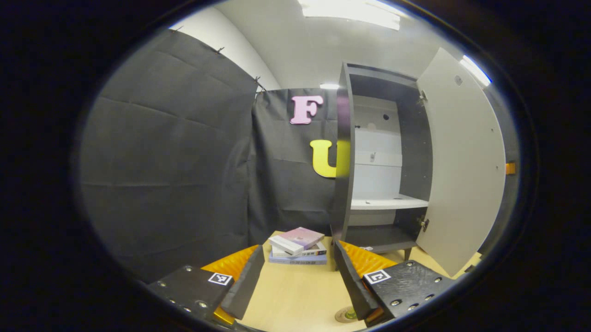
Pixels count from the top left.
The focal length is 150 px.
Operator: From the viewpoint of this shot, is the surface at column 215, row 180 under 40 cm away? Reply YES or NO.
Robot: NO
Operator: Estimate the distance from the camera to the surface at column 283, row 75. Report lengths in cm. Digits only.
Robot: 254.6
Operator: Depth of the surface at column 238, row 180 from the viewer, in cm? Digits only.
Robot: 98.8
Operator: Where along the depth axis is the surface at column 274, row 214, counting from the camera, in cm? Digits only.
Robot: 101.2
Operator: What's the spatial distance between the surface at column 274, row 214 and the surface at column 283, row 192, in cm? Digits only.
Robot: 20.1
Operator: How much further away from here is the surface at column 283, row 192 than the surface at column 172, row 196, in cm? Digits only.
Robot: 49.9
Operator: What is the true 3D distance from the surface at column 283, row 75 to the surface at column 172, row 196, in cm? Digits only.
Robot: 312.9
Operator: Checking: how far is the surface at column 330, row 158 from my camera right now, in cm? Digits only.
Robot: 107.4
